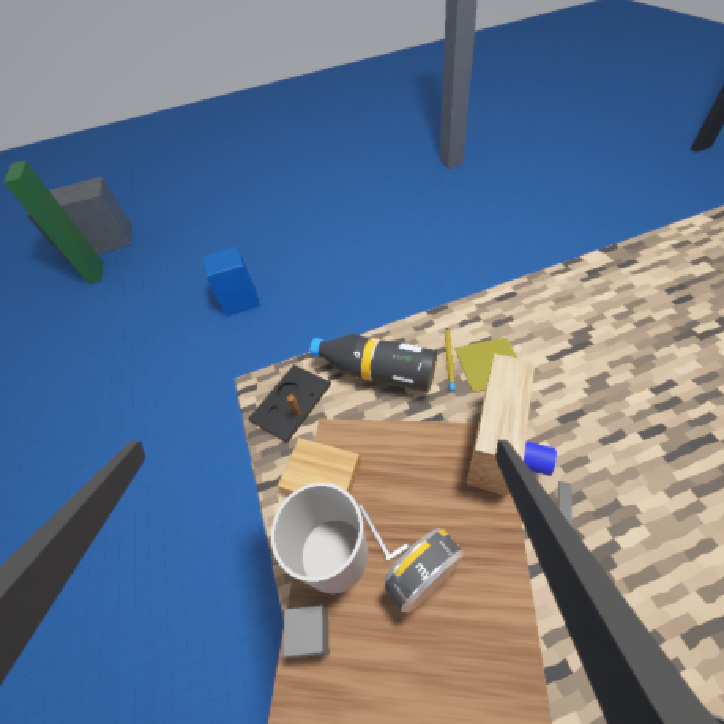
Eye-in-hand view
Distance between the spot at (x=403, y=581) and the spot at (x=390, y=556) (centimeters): 8.0 cm
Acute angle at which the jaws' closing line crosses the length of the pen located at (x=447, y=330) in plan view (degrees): 86°
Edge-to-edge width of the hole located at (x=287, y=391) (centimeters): 3.4 cm
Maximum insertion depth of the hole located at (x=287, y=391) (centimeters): 0.6 cm
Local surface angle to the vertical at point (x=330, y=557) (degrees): 90°
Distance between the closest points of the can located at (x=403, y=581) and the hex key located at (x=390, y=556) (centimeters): 1.4 cm
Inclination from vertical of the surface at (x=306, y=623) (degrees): 90°
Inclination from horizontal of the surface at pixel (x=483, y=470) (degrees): 90°
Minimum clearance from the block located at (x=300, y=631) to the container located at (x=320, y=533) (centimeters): 1.4 cm
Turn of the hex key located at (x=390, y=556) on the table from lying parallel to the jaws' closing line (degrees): 61°
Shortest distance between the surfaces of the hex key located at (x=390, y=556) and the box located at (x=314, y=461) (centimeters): 1.5 cm
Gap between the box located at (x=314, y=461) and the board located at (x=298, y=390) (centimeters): 2.2 cm
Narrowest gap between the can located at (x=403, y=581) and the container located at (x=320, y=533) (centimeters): 2.8 cm
